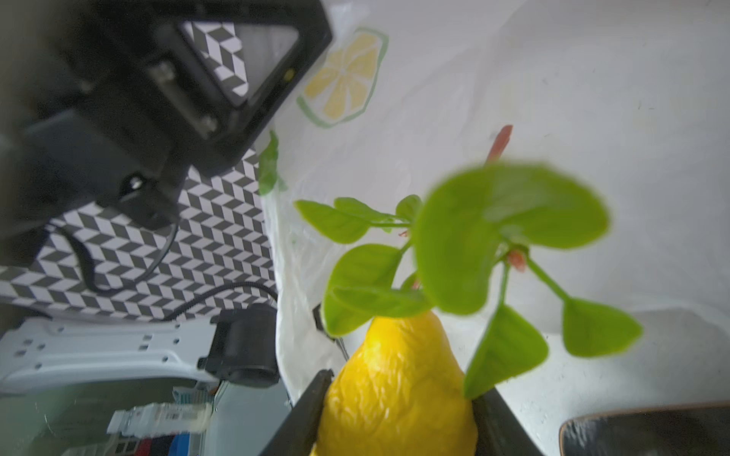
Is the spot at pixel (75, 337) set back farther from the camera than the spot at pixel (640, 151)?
yes
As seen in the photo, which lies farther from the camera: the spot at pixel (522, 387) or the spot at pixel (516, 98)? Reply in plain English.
Measured from the camera, the farther of the spot at pixel (522, 387) and the spot at pixel (516, 98) is the spot at pixel (516, 98).
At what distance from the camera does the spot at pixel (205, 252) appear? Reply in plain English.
The spot at pixel (205, 252) is at a depth of 524 mm.
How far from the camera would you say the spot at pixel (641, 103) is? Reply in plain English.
In this image, the depth of the spot at pixel (641, 103) is roughly 141 mm.
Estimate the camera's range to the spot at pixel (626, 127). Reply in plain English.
The distance between the lens and the spot at pixel (626, 127) is 144 mm.
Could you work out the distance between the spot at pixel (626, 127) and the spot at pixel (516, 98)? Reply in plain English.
The actual distance between the spot at pixel (626, 127) and the spot at pixel (516, 98) is close to 78 mm.
